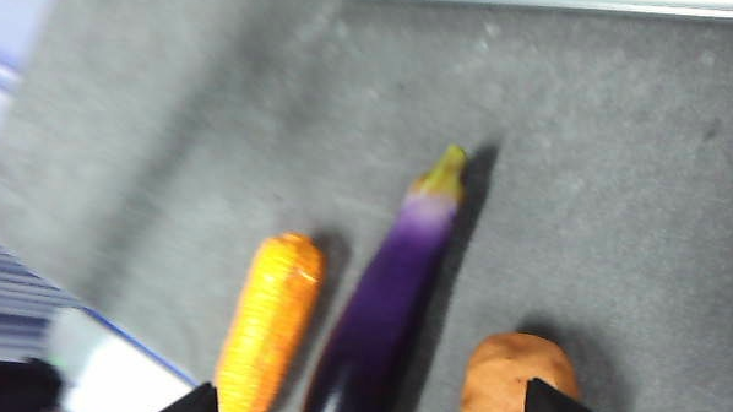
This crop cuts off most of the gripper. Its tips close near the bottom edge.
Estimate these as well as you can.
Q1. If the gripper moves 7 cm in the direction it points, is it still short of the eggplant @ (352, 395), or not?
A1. Yes.

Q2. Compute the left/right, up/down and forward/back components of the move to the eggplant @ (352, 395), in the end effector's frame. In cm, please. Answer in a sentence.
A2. The fingertips will meet the eggplant @ (352, 395) after a gripper-frame move of 1.1 cm to the left, 10.4 cm down and 15.2 cm forward.

